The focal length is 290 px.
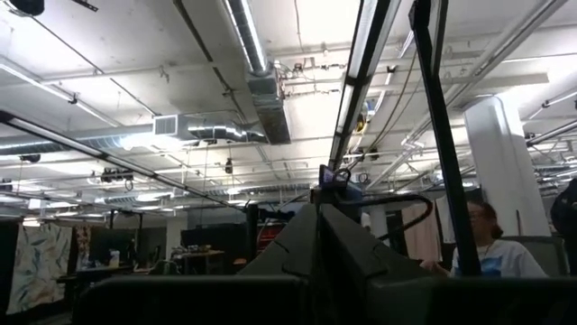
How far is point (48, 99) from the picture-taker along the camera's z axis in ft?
10.888

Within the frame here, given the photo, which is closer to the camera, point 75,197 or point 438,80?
point 438,80

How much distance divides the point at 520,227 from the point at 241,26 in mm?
3557

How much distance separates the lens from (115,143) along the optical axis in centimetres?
360.4

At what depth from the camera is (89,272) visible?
3526 millimetres

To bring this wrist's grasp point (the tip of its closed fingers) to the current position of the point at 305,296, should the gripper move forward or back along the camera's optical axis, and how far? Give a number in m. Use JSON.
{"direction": "back", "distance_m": 0.074}

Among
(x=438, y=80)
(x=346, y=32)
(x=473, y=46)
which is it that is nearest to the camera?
(x=438, y=80)

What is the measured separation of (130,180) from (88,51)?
303.9 cm

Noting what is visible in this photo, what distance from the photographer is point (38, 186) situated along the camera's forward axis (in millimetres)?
5253

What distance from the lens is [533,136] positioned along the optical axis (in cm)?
466.2

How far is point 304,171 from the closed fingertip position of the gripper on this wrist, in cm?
563.1

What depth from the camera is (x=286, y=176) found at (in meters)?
5.713

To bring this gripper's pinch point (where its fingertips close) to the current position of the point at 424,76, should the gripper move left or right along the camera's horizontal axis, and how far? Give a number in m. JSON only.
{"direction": "right", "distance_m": 0.382}

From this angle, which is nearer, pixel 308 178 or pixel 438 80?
pixel 438 80

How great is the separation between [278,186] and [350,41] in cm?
336.6

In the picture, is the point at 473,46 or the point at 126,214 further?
the point at 126,214

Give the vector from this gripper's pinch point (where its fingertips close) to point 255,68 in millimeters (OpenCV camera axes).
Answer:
(-338, -913, 2581)

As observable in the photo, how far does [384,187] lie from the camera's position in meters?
5.539

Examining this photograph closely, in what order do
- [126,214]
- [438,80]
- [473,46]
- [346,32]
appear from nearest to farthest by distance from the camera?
[438,80], [346,32], [473,46], [126,214]

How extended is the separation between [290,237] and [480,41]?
366.6 cm

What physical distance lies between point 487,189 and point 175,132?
3.833 m

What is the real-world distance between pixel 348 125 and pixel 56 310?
558.6 cm

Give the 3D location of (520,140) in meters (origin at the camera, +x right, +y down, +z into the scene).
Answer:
(2.732, -0.295, 3.440)

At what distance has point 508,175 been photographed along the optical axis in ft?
11.108

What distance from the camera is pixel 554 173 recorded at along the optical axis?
5190mm

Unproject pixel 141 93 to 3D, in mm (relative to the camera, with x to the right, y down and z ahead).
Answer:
(-1746, -840, 3400)

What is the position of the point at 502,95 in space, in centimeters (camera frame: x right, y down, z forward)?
(266.6, -88.1, 364.4)
